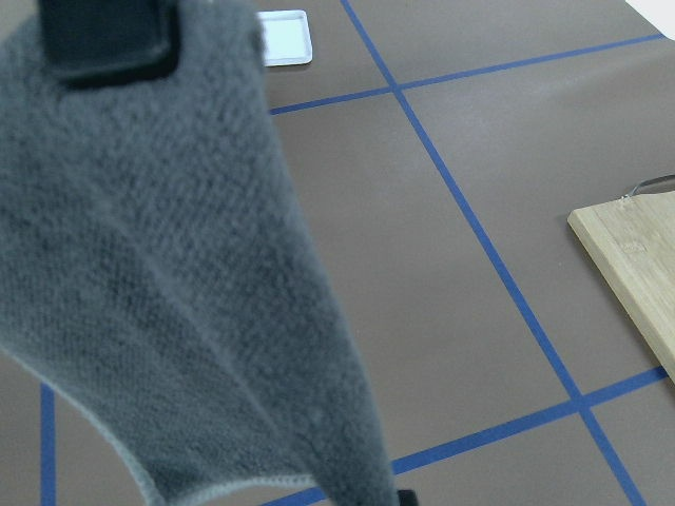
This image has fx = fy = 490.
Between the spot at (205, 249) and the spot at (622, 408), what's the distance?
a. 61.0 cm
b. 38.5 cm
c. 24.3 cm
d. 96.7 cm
b
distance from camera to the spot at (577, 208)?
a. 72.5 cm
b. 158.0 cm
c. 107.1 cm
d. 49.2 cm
d
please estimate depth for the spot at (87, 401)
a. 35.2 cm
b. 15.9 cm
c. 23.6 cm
b
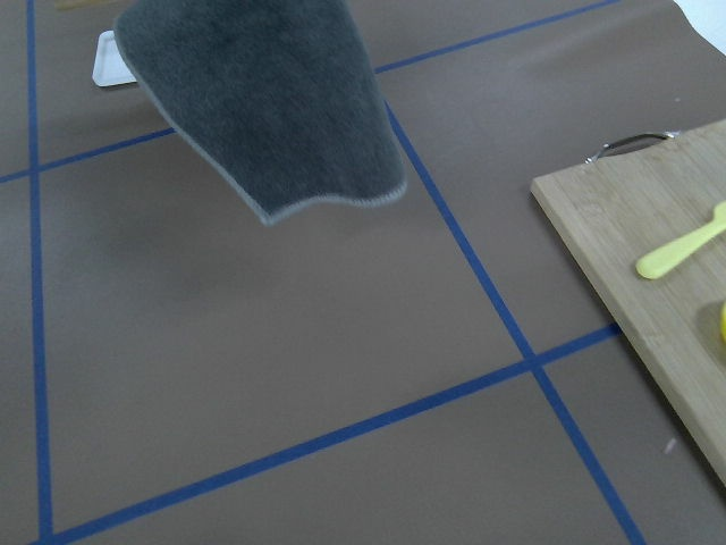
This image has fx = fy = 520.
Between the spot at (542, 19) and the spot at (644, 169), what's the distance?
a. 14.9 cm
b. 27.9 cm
b
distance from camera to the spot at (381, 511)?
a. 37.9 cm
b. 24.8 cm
a
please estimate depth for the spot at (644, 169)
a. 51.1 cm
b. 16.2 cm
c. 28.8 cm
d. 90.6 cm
a
